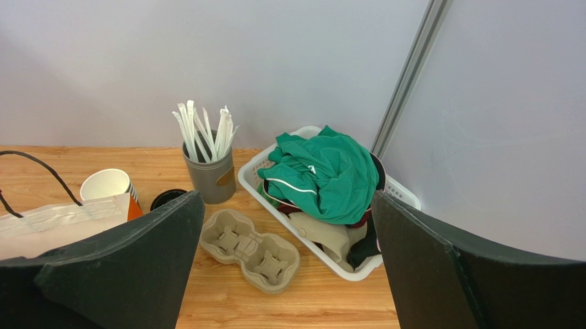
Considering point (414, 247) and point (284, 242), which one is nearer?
point (414, 247)

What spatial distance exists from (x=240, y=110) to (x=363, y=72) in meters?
0.313

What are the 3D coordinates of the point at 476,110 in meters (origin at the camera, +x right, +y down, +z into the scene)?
(0.309, -0.087, 0.482)

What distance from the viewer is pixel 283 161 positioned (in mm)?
643

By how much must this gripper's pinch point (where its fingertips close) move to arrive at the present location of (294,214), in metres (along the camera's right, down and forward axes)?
(0.010, 0.086, 0.438)

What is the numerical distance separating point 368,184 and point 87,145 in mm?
768

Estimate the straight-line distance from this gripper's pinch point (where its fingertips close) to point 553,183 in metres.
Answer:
0.387

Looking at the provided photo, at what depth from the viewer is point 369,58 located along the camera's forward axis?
25.83 inches

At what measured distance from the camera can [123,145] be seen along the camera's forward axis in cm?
82.9

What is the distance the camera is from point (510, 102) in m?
0.415

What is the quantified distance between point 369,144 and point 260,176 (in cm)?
37.3

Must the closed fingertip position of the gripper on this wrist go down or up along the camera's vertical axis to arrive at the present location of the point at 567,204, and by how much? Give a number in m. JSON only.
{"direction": "down", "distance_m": 0.031}

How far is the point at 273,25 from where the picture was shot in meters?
0.595

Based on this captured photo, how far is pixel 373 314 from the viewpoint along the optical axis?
58.8cm

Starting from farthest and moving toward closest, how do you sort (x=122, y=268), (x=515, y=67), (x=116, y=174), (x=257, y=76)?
(x=257, y=76)
(x=116, y=174)
(x=515, y=67)
(x=122, y=268)

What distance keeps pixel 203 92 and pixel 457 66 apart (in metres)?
0.538

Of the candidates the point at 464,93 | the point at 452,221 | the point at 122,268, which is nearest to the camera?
the point at 122,268

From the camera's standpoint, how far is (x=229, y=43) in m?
0.620

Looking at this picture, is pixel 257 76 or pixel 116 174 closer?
pixel 116 174

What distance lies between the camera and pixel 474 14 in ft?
1.569

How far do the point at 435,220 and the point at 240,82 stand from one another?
2.125 ft

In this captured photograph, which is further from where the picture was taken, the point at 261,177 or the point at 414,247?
the point at 261,177

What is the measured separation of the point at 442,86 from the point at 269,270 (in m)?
0.504

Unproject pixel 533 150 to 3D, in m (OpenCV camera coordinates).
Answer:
(0.321, -0.017, 0.384)

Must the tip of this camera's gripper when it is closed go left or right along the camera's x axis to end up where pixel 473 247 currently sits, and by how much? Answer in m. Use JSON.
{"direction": "right", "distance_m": 0.048}

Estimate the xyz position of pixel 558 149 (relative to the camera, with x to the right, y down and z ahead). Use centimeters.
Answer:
(32.4, -1.7, 35.2)

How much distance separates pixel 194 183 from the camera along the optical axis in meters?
0.681
